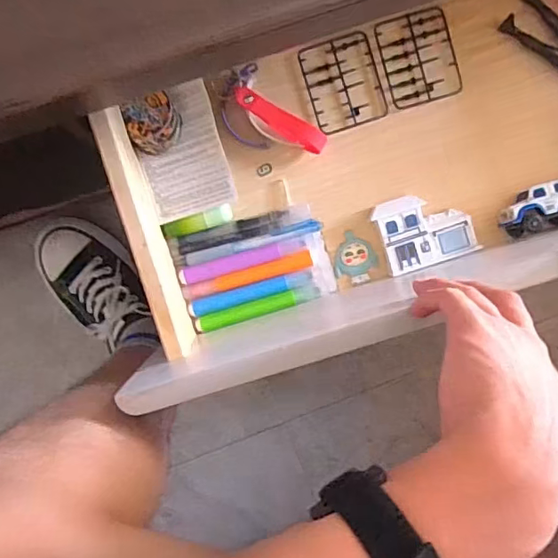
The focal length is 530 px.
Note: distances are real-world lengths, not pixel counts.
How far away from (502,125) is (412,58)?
0.362 feet

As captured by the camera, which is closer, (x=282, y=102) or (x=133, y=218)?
(x=133, y=218)

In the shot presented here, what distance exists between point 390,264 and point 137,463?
29.0 centimetres

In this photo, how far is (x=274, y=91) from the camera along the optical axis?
19.72 inches

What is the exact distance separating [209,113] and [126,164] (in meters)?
0.099

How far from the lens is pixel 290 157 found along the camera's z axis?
0.512 m

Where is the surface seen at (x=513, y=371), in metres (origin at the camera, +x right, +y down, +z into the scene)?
(0.112, 0.044, 0.253)

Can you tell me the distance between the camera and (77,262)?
0.672 m

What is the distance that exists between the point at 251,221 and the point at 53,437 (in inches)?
10.02

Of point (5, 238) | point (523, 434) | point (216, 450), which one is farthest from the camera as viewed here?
point (216, 450)

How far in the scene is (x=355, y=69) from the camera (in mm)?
506

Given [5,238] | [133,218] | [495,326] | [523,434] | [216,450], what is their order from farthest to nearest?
[216,450] → [5,238] → [133,218] → [495,326] → [523,434]

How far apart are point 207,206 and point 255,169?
0.200ft

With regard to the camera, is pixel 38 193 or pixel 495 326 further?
pixel 38 193

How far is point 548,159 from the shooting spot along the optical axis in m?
0.528

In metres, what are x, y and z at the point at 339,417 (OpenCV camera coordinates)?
(0.087, 0.197, 0.755)

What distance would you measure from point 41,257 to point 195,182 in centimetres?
29.8

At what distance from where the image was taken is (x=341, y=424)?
755 millimetres

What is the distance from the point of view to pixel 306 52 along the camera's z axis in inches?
19.75

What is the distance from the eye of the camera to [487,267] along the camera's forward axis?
50.7 cm

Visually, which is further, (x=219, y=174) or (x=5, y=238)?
(x=5, y=238)

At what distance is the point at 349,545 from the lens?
0.640 ft

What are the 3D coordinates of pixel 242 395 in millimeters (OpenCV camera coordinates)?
(-53, 167, 757)
